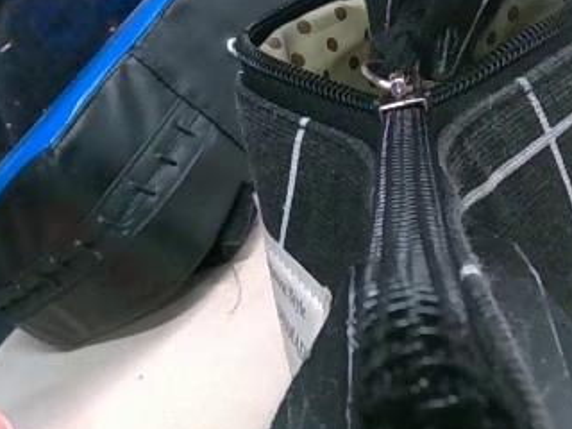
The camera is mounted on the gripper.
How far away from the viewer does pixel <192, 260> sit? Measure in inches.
15.4 in or so.
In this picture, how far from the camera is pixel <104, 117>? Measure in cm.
Roughly 37.6 cm from the viewpoint.
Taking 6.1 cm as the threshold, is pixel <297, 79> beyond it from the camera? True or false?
true
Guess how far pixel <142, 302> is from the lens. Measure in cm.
It's 41.0 cm away.
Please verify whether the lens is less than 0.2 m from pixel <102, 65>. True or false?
false
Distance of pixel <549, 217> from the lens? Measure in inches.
5.9 in from the camera.
